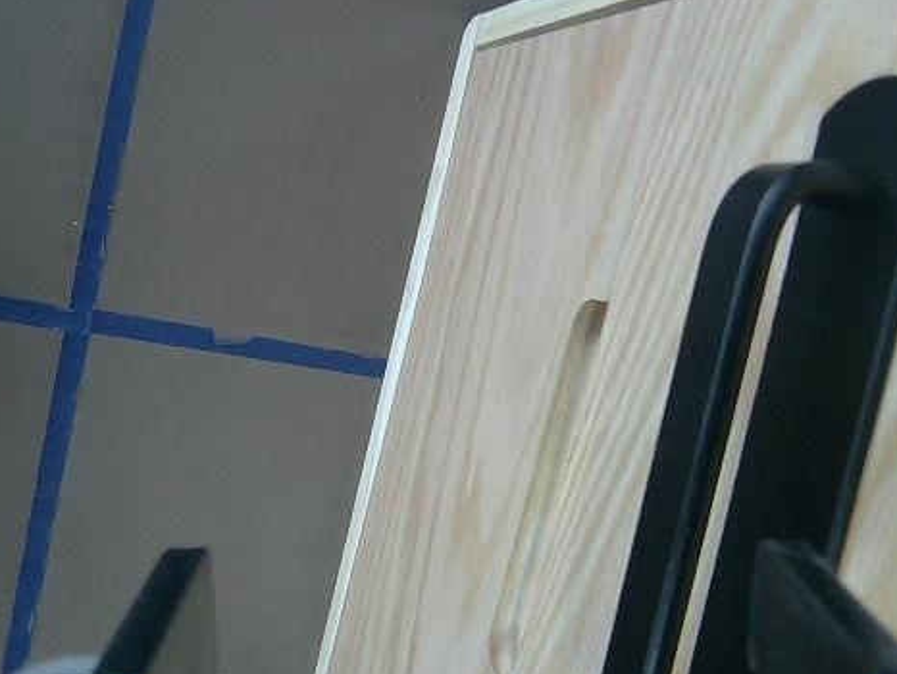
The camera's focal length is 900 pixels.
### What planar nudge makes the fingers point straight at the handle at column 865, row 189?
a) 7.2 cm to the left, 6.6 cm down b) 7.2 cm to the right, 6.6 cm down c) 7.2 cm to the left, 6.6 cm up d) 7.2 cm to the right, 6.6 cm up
d)

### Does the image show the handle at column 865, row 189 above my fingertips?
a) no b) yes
b)

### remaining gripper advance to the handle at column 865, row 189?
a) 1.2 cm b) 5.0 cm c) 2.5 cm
c)

